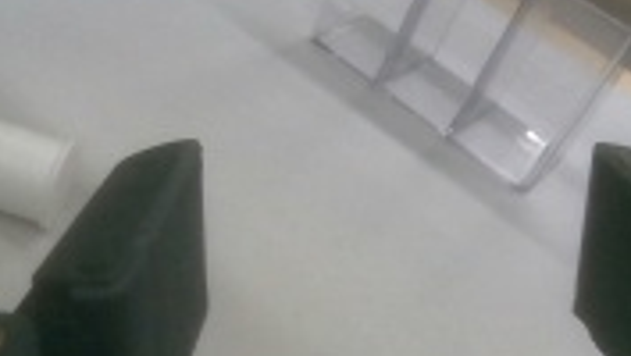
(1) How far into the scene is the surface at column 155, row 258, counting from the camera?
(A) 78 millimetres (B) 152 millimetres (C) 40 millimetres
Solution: A
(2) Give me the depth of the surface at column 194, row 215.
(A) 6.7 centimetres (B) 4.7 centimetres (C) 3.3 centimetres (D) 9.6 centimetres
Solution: D
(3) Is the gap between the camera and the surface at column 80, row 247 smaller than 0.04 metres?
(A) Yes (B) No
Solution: B
